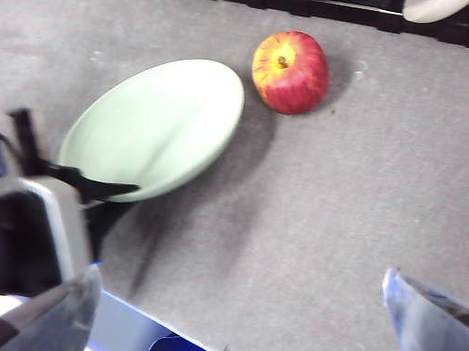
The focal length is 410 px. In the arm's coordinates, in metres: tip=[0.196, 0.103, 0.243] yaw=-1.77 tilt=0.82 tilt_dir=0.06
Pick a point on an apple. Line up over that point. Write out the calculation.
Apple: at (290, 67)
Spot straight below the gripper: (315, 344)
Error right in the image ≈ -0.002 m
Error up in the image ≈ 0.229 m
Image right, in the arm's axes = (cos(yaw), sin(yaw)) = (cos(-1.77), sin(-1.77)) = (-0.198, -0.980)
Image up, in the arm's axes = (-sin(yaw), cos(yaw)) = (0.980, -0.198)
Move = error right * image right + error up * image up = -0.002 * (-0.198, -0.980) + 0.229 * (0.980, -0.198) = (0.225, -0.043) m
New position = tip + move = (0.196, 0.103) + (0.225, -0.043) = (0.421, 0.060) m
Length of the move = sqrt(0.225^2 + (-0.043)^2) = 0.229 m
Lined up before the move (within 0.02 m)? 0.229 >= 0.02, so no
